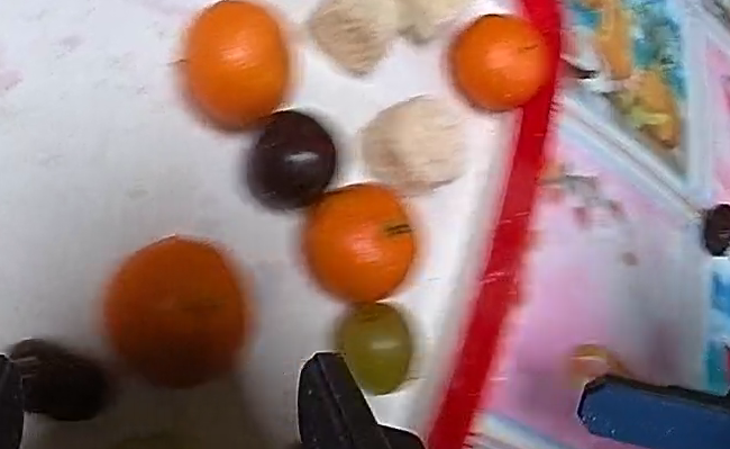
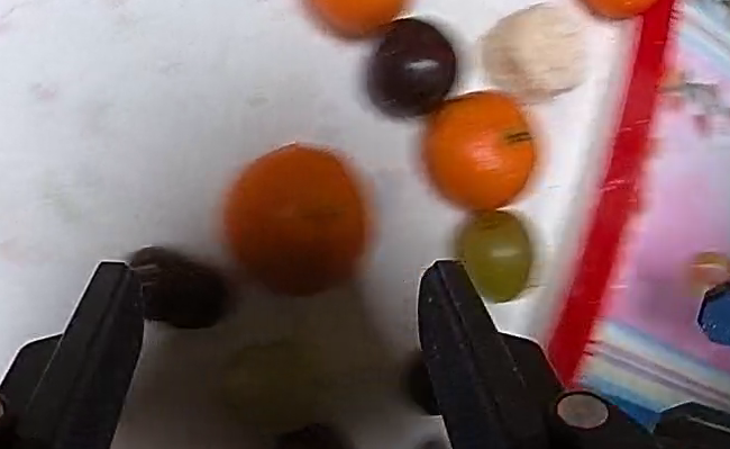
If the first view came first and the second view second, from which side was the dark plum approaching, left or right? Left.
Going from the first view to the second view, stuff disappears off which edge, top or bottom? Top.
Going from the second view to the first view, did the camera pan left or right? Right.
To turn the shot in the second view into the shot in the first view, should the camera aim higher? Yes.
